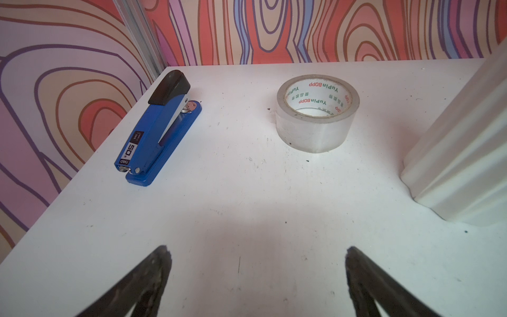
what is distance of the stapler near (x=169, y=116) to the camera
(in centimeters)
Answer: 23.5 cm.
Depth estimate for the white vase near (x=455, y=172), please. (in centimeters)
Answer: 13.7 cm.
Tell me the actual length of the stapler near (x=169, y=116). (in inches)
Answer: 5.7 in.
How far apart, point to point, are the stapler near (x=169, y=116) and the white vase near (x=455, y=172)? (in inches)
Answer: 11.5 in.
